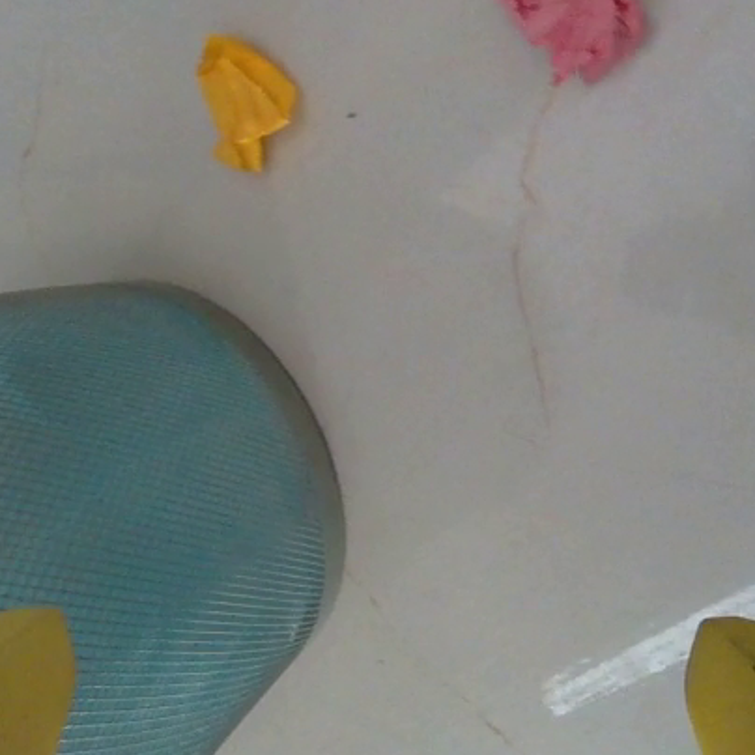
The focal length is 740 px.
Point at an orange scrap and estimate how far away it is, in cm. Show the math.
Position in the image: (243, 101)
Edges: (217, 160), (260, 50)
Size in the image = sqrt((260 - 217)^2 + (160 - 50)^2) = 118 px
Physical size: about 4.5 cm
Distance from the camera = focal length * physical size / size in the image = 740 * 4.5 / 118 = 28.2 cm
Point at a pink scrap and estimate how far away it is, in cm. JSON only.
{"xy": [570, 0], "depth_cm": 20.8}
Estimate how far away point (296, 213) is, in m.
0.299
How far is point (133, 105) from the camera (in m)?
0.324
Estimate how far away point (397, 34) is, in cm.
25.9
